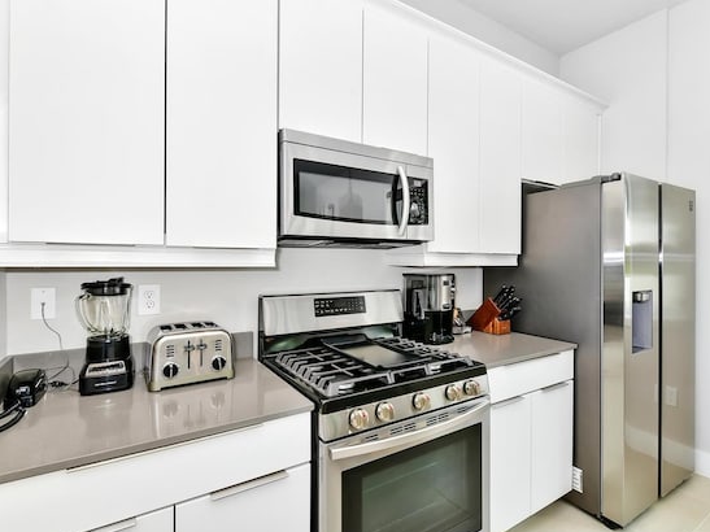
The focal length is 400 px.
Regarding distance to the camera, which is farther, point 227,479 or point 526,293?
point 526,293

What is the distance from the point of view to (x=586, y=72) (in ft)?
10.0

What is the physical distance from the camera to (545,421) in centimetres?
196

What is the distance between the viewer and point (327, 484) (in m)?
1.24

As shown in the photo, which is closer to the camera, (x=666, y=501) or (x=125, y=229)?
(x=125, y=229)

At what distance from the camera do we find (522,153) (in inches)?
92.4

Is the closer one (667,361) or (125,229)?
(125,229)

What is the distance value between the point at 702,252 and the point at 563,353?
4.12 ft

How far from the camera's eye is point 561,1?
255 centimetres

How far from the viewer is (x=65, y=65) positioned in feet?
3.82

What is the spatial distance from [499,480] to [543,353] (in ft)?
1.99

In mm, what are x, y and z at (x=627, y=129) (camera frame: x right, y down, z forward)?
(1887, -948, 2795)

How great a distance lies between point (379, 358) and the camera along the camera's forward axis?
1.70m

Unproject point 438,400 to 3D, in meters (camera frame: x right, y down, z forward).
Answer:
(0.31, 0.50, 1.50)

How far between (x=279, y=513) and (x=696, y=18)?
3.50 m

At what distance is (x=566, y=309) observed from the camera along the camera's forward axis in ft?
7.03

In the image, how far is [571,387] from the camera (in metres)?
2.09

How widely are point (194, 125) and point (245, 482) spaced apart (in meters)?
1.15

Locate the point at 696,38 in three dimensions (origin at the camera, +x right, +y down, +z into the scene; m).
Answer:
(2.11, -1.41, 2.50)

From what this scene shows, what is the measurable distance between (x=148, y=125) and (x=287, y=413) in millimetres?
1012

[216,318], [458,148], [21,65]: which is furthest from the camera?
[458,148]

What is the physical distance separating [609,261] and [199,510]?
1.99 metres

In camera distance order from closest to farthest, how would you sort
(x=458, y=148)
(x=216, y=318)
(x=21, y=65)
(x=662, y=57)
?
(x=21, y=65) → (x=216, y=318) → (x=458, y=148) → (x=662, y=57)
